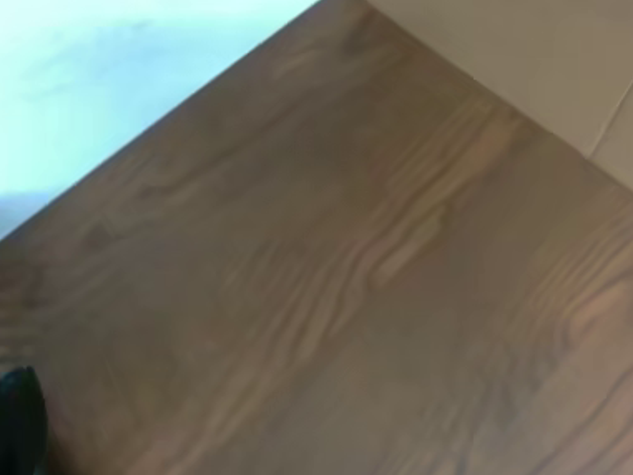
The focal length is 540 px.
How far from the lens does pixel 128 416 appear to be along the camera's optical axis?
0.558 m

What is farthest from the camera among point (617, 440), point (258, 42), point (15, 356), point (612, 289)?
point (258, 42)

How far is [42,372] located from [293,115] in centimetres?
39.7

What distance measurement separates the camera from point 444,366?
530 millimetres

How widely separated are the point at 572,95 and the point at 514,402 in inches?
12.62

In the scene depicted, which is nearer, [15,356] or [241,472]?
[241,472]

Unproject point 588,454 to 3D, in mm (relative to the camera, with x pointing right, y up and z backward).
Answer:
(251, -199, -480)

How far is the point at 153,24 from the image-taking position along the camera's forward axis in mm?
590

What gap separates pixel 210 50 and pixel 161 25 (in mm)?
82

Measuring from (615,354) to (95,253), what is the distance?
0.566 m

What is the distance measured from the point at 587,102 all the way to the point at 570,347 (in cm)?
25.2

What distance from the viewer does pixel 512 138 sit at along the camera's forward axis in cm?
61.6

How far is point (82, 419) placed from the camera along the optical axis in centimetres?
56.4

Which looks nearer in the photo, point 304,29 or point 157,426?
point 157,426

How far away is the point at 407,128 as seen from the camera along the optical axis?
64.1 centimetres

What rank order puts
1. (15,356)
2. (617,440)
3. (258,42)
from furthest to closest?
1. (258,42)
2. (15,356)
3. (617,440)

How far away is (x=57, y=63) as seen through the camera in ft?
1.798

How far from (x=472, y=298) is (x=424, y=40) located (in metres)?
0.347

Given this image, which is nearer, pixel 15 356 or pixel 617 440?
pixel 617 440

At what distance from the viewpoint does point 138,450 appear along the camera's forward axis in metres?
0.543

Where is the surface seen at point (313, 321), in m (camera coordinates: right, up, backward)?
(-0.002, -0.087, -0.567)

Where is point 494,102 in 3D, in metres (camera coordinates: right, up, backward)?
(0.219, 0.166, -0.639)

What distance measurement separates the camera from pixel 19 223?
665 millimetres
